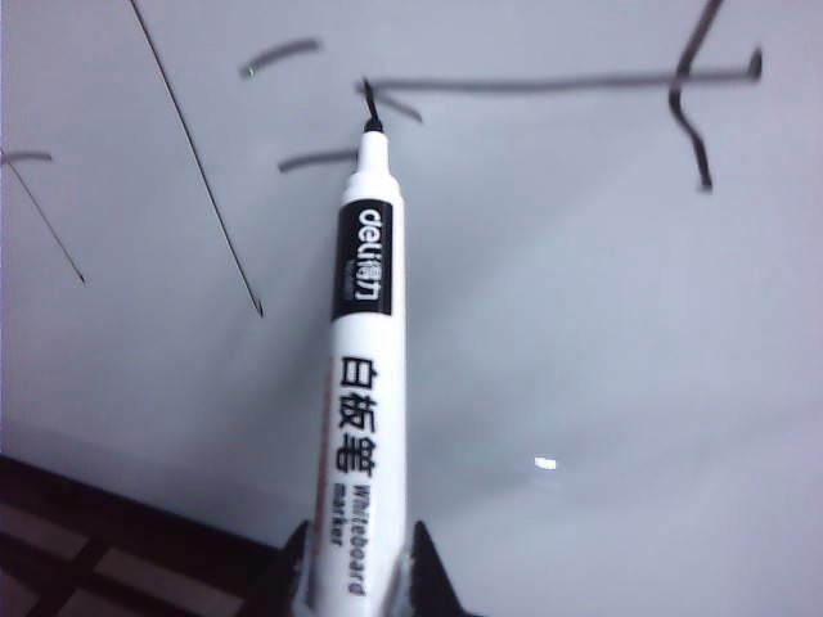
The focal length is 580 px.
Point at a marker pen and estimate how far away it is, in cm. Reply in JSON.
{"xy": [361, 485], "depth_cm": 9.2}
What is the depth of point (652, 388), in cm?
17.1
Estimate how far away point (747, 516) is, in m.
0.193
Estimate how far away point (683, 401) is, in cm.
17.0
